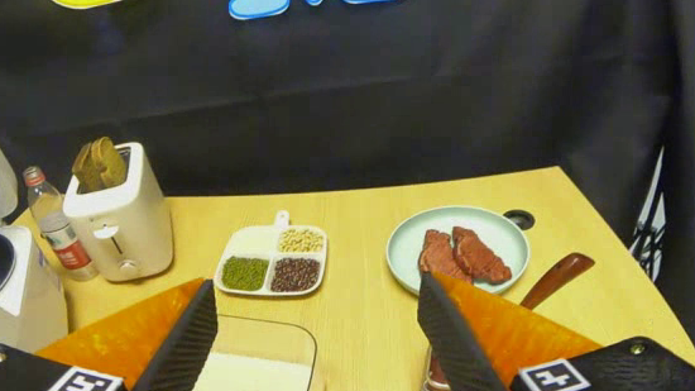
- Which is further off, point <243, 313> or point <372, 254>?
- Between point <243, 313> and point <372, 254>, the one lying at greater depth is point <372, 254>.
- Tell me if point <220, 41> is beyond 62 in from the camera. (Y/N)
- N
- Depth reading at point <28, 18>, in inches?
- The depth of point <28, 18> is 22.4 in.
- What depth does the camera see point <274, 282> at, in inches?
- The camera depth at point <274, 282> is 21.9 in.
